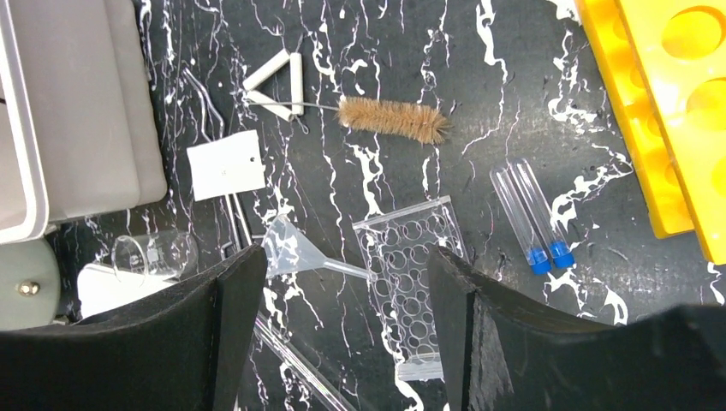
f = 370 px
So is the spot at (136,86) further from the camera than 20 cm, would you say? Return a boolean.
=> True
